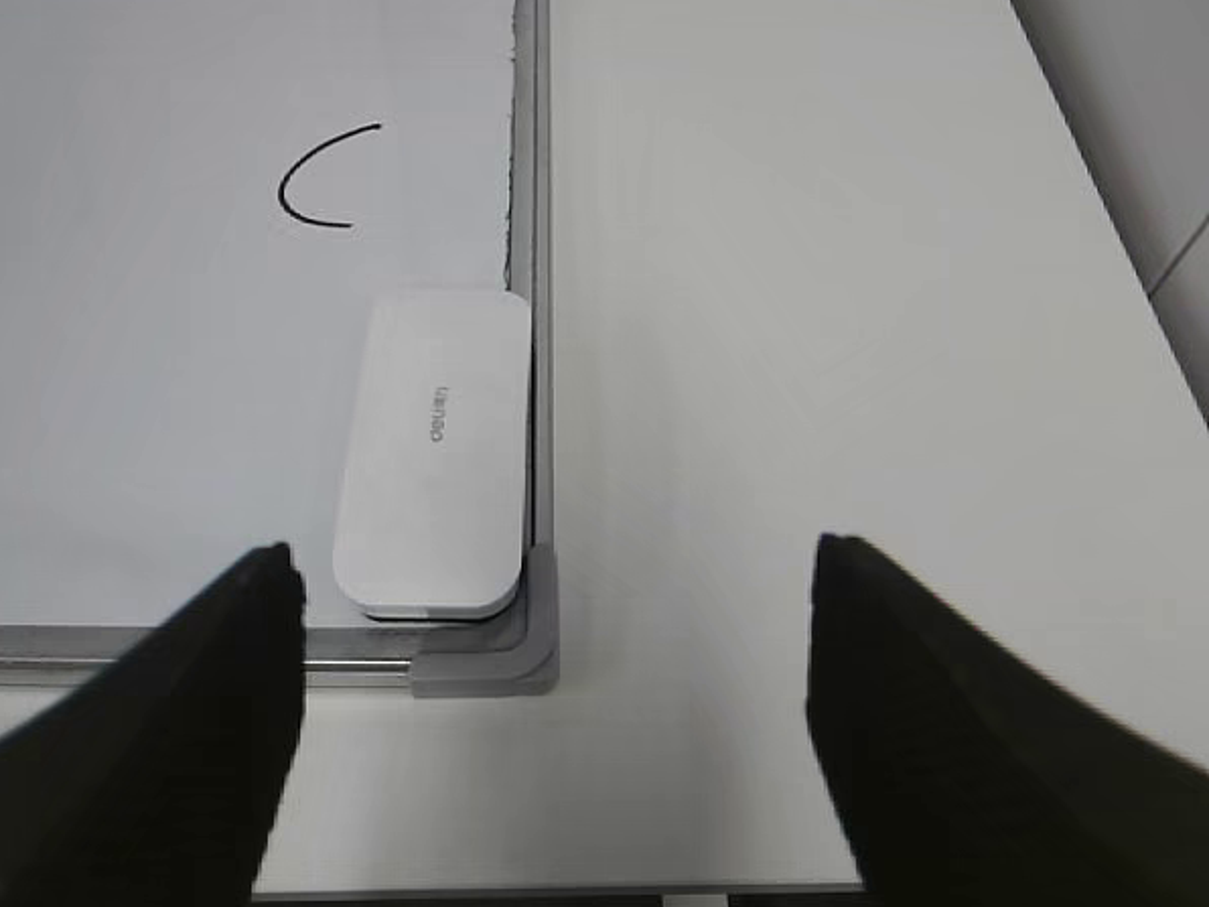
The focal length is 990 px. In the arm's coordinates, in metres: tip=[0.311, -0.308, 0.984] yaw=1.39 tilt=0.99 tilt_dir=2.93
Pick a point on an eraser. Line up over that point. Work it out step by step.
Eraser: at (433, 455)
Spot straight below the gripper: (507, 866)
Error right in the image ≈ -0.029 m
Error up in the image ≈ 0.124 m
Image right, in the arm's axes = (cos(yaw), sin(yaw)) = (cos(1.39), sin(1.39)) = (0.180, 0.984)
Image up, in the arm's axes = (-sin(yaw), cos(yaw)) = (-0.984, 0.180)
Move = error right · image right + error up · image up = -0.029 · (0.180, 0.984) + 0.124 · (-0.984, 0.180) = (-0.127, -0.006) m
Goal = tip + move = (0.311, -0.308) + (-0.127, -0.006) = (0.184, -0.314) m
Distance to move = √((-0.127)² + (-0.006)²) = 0.127 m
Already lined up (within 0.02 m)? 0.127 ≥ 0.02, so no
